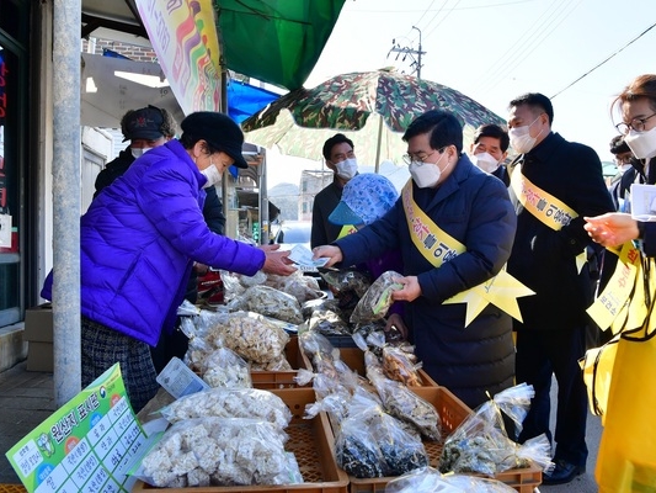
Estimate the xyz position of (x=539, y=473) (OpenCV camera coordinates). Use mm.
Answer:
(531, 569, 1305)

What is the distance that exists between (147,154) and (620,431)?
2138mm

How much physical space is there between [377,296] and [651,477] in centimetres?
120

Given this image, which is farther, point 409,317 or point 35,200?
point 35,200

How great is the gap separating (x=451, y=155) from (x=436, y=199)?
0.67ft

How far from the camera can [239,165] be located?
91.8 inches

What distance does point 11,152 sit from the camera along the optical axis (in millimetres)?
4653

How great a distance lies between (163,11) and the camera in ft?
8.15

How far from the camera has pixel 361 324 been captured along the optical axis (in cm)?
253

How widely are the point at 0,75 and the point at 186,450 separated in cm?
443

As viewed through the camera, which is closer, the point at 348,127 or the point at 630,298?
the point at 630,298

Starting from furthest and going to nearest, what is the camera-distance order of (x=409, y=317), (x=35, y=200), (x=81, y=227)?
(x=35, y=200) > (x=409, y=317) > (x=81, y=227)

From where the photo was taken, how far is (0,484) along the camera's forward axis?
1745 millimetres

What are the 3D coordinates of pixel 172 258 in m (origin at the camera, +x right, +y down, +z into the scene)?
(-0.60, 0.05, 2.04)

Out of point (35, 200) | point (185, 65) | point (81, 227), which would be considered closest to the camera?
point (81, 227)

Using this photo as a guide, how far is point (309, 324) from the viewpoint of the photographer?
109 inches

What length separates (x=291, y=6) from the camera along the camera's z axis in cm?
452

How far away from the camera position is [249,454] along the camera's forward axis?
121 cm

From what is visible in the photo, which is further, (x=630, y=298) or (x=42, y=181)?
(x=42, y=181)

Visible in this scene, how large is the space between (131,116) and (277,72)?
7.83 feet

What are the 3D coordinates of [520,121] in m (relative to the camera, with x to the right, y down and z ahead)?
(1.15, -0.75, 3.13)

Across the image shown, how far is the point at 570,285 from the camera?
3.03 m

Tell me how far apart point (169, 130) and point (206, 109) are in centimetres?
75
